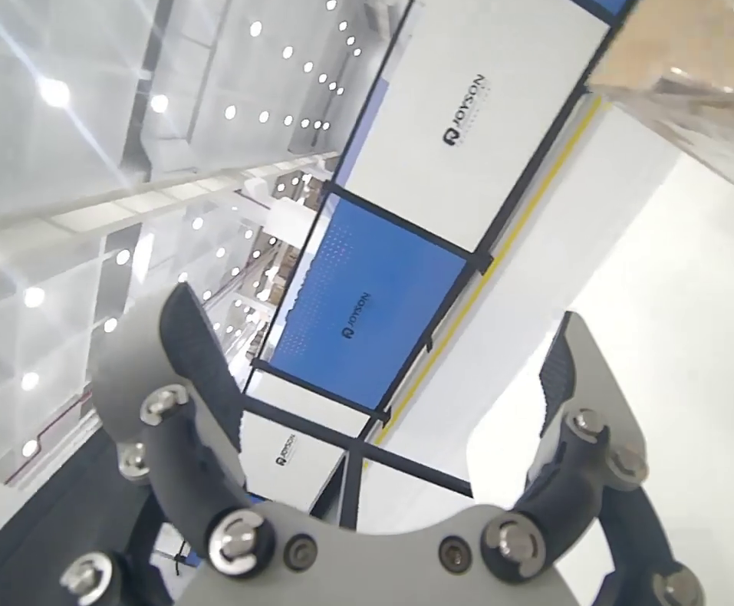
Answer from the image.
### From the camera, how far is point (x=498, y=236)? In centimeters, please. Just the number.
230.8

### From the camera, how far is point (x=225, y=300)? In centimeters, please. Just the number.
1233.1

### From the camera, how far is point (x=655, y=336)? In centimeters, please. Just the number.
30.0

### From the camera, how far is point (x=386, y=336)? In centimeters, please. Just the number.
262.8

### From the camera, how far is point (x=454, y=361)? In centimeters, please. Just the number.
221.0

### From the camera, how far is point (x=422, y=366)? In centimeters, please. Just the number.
270.2

